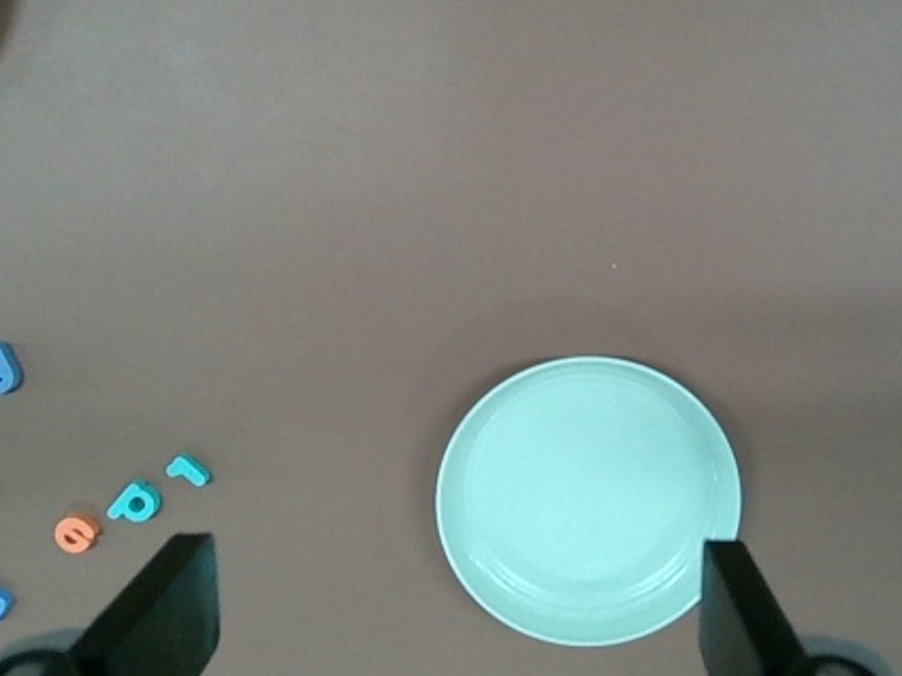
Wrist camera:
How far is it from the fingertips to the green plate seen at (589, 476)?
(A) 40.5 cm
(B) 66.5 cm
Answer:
(A) 40.5 cm
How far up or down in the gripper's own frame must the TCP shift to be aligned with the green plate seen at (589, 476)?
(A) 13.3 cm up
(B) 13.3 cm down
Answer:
(B) 13.3 cm down
